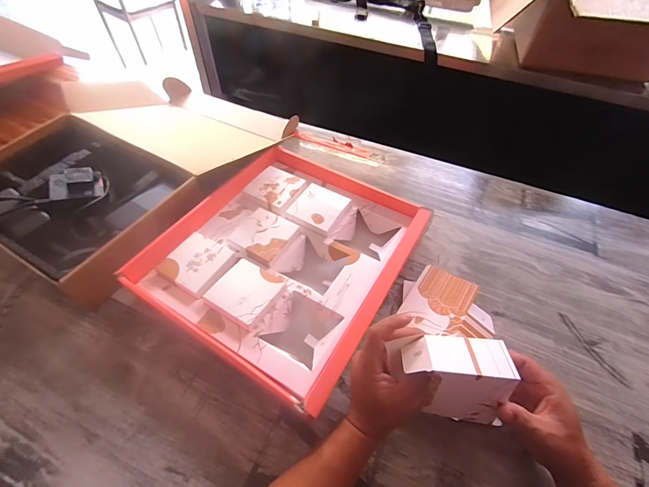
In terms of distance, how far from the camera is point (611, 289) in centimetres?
54.9

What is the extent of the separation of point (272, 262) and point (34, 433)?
1.211ft

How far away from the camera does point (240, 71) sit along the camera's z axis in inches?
90.29

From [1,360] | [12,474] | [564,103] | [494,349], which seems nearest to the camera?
[494,349]

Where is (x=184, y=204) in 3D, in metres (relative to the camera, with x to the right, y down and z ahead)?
(-0.248, -0.070, 0.589)

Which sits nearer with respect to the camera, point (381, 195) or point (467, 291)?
point (467, 291)

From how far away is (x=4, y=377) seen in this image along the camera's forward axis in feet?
1.526

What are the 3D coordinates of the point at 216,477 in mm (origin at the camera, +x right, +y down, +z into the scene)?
(-128, 277, 392)

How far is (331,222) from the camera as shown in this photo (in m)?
0.567

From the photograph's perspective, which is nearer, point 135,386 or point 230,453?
point 230,453

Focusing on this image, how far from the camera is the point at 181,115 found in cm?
81.5

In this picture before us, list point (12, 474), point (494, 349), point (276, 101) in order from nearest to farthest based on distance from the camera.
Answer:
point (494, 349) → point (12, 474) → point (276, 101)

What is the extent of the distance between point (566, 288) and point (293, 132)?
642 millimetres

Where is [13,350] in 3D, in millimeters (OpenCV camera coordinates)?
(-458, 157, 489)

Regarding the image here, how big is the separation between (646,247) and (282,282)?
0.662 meters

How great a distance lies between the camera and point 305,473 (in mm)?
342

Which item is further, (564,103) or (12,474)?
(564,103)

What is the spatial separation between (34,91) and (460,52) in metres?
1.287

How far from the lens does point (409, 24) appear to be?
1.032 meters

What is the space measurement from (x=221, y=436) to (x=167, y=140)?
0.612 metres

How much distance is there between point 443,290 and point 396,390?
203 millimetres

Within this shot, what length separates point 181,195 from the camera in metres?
0.581

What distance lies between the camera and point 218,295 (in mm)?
475
